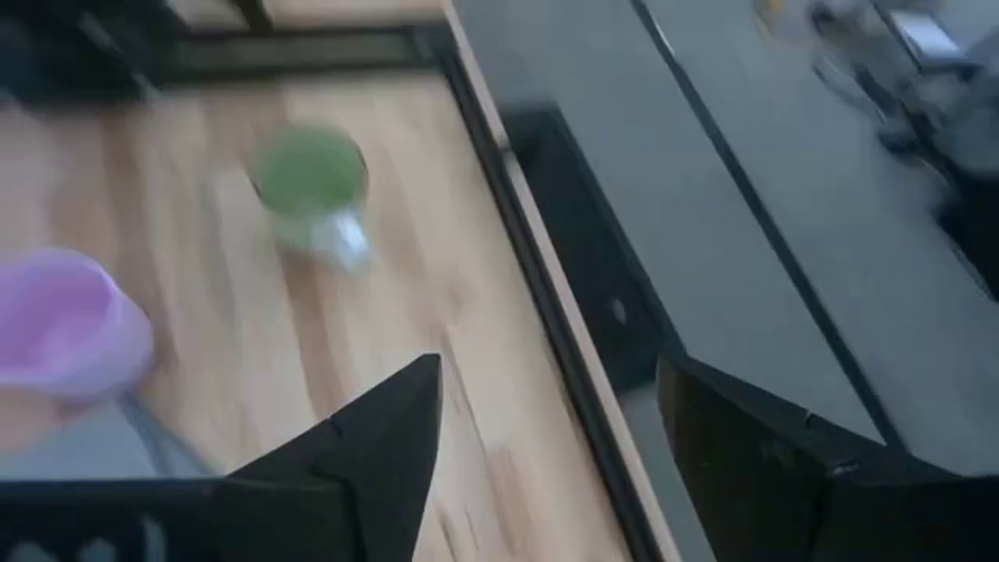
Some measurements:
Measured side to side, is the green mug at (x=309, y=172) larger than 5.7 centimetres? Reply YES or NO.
YES
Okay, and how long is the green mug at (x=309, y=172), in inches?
close to 4.3 inches
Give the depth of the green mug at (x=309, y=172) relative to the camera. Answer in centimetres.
It's 40.2 centimetres away.
